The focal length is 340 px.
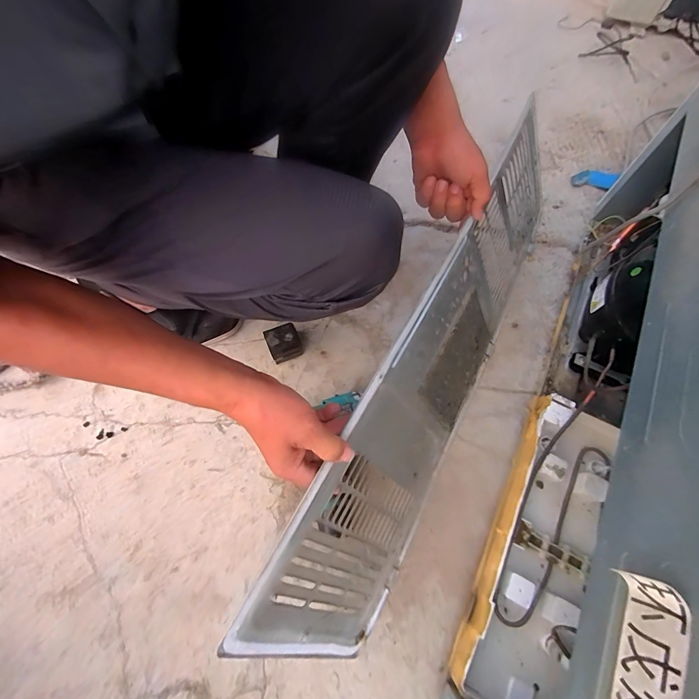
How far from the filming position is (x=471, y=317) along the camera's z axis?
0.530 meters

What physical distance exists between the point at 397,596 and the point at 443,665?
0.095 meters

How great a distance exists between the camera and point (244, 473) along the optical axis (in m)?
0.539

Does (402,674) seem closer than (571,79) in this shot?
Yes

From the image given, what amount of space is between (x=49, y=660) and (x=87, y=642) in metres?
0.047

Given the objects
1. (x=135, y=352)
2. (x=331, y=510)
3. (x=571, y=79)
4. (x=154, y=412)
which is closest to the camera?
(x=135, y=352)

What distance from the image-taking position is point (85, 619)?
0.472 meters

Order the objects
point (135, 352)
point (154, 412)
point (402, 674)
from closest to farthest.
point (135, 352), point (402, 674), point (154, 412)

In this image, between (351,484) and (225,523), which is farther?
(225,523)

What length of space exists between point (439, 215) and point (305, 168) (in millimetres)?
229

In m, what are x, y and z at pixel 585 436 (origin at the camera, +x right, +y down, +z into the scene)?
(0.363, 0.133, 0.529)

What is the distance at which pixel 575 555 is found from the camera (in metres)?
0.460

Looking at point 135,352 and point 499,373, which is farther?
point 499,373

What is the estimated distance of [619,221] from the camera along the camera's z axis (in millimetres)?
656

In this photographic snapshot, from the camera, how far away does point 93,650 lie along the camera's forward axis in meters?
0.458

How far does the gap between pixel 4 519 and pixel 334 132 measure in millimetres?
720

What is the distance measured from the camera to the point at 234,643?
1.021 ft

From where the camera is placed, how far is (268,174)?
13.47 inches

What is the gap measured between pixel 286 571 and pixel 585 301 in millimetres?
649

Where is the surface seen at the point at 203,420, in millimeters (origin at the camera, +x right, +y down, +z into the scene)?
(-243, 119, 575)

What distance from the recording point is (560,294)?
665 mm

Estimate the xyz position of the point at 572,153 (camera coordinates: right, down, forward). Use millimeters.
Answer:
(539, -473, 829)

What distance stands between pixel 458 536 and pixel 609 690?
30.1 cm
